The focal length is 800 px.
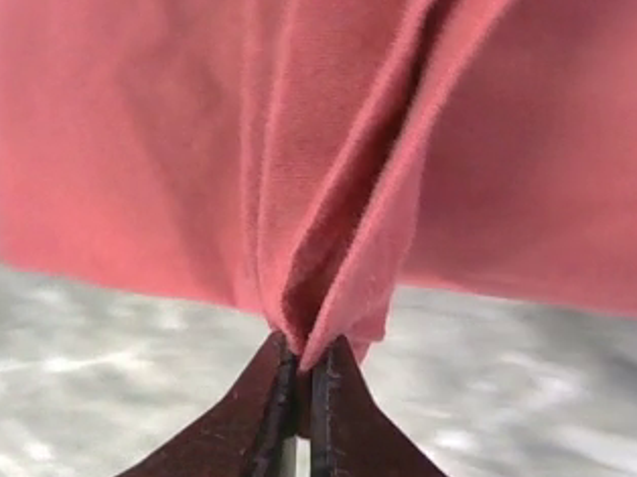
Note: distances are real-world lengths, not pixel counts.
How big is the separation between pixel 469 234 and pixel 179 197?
0.259 feet

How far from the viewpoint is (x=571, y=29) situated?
6.20 inches

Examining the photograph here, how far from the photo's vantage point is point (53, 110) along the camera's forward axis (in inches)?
8.74

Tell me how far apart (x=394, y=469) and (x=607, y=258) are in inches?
4.27

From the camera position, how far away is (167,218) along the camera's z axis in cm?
21.7

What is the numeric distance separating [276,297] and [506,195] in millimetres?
59

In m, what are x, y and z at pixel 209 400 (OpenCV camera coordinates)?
(-0.033, 0.050, 0.243)

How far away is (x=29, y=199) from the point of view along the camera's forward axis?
23.8 cm

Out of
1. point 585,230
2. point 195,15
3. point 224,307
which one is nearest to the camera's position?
point 585,230

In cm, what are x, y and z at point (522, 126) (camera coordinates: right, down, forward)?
(4.3, -2.3, 16.7)

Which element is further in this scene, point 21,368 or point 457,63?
point 21,368

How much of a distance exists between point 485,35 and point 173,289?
0.112 m

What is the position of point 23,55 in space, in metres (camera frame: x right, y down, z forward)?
(-0.081, -0.050, 0.221)

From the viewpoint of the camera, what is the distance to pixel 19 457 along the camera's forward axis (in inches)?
11.33

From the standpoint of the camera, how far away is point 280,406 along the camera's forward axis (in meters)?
0.106

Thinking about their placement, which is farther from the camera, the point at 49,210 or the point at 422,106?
the point at 49,210

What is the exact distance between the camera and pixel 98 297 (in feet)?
0.818

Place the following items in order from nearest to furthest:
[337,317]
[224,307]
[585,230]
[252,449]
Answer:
1. [252,449]
2. [337,317]
3. [585,230]
4. [224,307]

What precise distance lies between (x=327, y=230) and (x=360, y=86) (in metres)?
0.028

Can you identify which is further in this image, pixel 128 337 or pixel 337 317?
pixel 128 337

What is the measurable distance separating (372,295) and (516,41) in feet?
0.193

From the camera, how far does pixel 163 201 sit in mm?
216

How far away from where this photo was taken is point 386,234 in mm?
155
